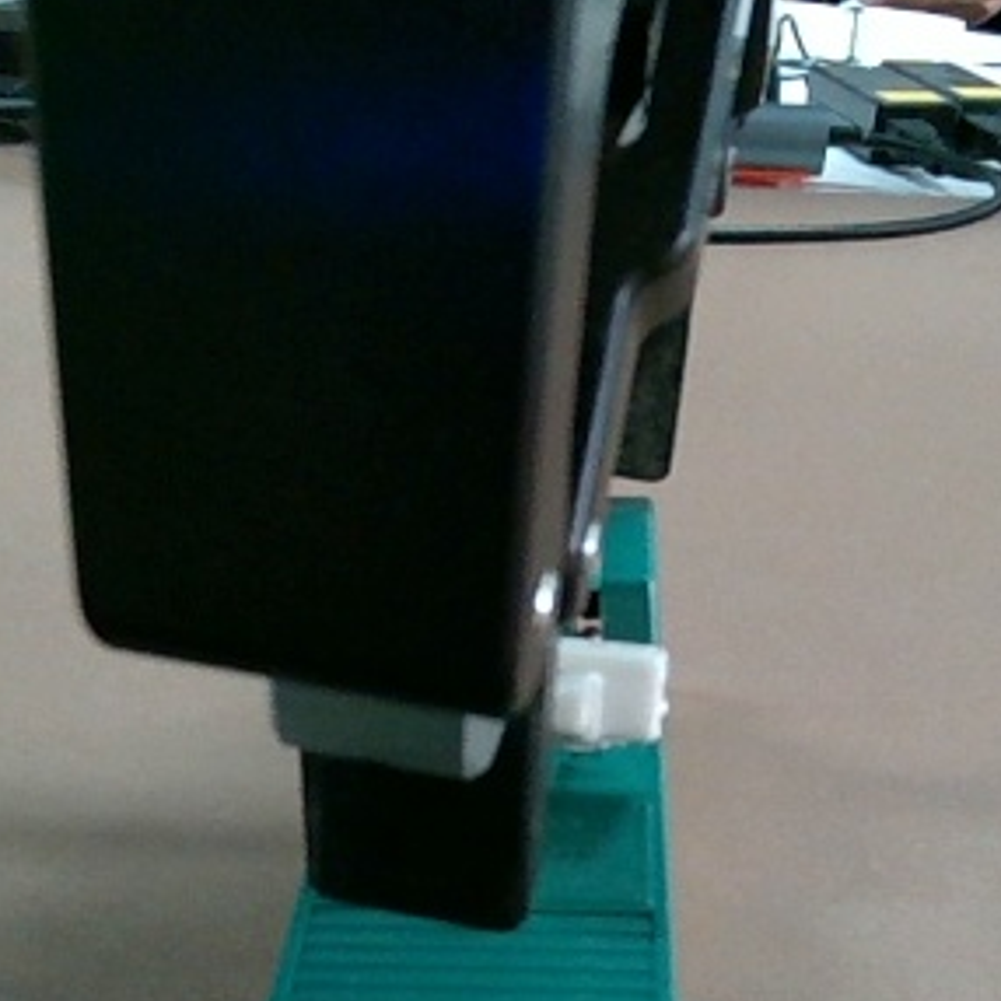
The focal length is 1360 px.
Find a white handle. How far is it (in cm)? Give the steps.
Position in the image: (607, 698)
Endpoints: (609, 642), (609, 743)
Apparent size = 743 - 642 = 101 px
True size ≈ 1.1 cm
Distance from the camera = focal length * true size / apparent size = 1360 * 1.1 / 101 = 14.8 cm
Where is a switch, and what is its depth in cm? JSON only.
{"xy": [474, 988], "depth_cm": 14.2}
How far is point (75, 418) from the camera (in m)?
0.08
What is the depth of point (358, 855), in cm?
12.2
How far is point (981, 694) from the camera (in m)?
0.25
